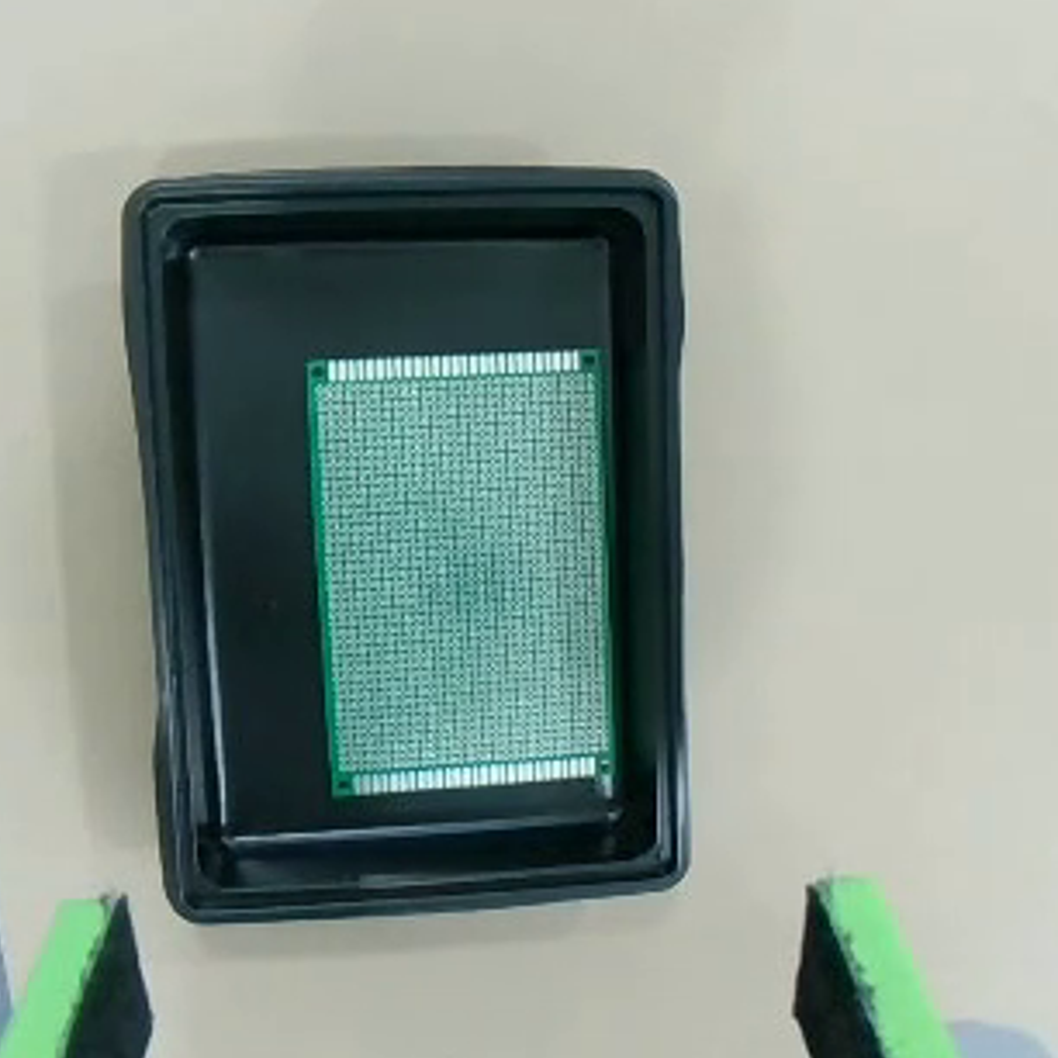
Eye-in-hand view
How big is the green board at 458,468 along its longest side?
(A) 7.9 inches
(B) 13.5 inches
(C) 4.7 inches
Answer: (C)
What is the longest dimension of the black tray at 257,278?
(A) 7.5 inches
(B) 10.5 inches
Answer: (A)
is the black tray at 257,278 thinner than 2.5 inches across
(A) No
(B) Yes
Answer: (A)
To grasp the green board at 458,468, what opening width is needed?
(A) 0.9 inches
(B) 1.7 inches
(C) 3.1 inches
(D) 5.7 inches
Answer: (C)
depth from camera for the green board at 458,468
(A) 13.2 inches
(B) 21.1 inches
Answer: (A)
